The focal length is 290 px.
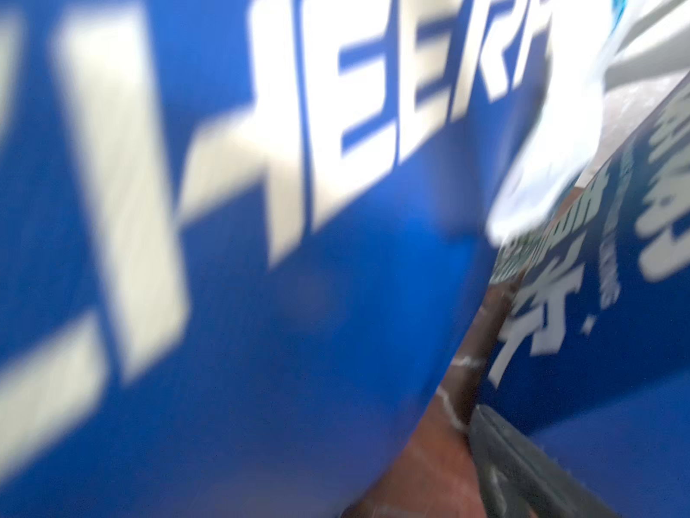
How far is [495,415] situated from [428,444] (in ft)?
0.315

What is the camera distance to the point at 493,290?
0.838 ft

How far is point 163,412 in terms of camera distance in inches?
2.33

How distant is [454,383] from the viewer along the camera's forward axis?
196 millimetres

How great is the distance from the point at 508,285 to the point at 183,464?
0.262 meters

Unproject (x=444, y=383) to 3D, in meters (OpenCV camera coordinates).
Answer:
(0.064, 0.076, 0.195)

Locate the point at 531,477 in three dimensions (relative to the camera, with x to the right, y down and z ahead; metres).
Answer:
(0.042, 0.047, 0.070)

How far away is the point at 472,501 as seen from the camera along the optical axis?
153 millimetres

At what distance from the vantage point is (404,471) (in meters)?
0.159

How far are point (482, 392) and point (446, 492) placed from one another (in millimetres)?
59

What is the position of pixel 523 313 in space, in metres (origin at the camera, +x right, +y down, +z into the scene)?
(0.118, 0.034, 0.203)

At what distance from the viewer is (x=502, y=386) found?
169 millimetres

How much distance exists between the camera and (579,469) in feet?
0.375

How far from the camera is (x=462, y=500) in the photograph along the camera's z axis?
153mm

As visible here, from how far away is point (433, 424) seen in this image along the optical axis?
177mm
